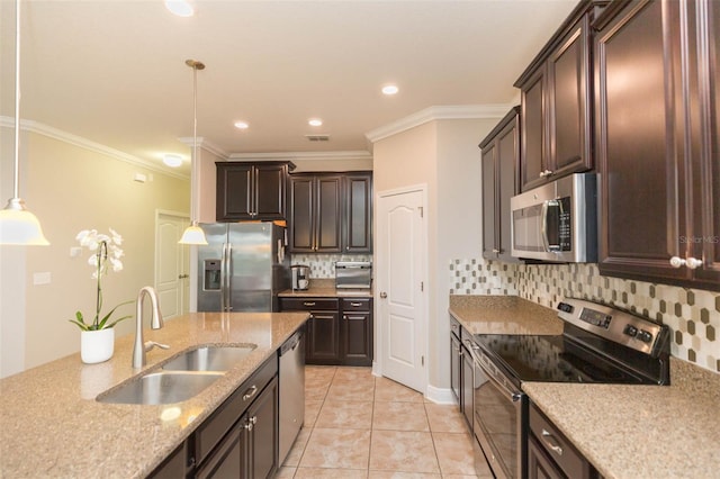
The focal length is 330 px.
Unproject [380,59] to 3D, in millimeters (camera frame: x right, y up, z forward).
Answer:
(145, 1254, 2326)

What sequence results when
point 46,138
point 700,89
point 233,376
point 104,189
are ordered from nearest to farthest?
point 700,89 < point 233,376 < point 46,138 < point 104,189

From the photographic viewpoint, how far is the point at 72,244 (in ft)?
13.2

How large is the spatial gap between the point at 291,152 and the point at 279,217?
98 centimetres

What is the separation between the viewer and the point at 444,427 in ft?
8.83

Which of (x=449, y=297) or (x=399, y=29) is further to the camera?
(x=449, y=297)

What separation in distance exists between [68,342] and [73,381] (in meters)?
3.52

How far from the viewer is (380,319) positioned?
3775 mm

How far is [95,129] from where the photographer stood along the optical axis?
379 cm

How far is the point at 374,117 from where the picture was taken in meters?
3.38

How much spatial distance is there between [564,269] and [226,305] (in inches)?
136

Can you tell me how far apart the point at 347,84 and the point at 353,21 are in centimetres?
76

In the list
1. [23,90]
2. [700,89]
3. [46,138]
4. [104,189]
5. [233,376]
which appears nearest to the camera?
[700,89]

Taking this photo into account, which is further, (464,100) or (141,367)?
(464,100)

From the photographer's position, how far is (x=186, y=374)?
1.67 metres

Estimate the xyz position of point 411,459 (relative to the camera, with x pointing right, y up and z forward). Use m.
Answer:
(0.35, -1.51, 2.30)

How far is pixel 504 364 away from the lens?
1638mm

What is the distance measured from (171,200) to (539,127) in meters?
5.87

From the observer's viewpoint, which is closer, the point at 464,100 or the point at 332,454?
the point at 332,454

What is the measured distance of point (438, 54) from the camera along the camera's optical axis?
2283 mm

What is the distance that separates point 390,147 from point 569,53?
224cm

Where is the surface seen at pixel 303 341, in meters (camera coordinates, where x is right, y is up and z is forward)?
(-0.44, -0.79, 2.59)

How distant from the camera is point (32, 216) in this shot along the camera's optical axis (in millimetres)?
1171
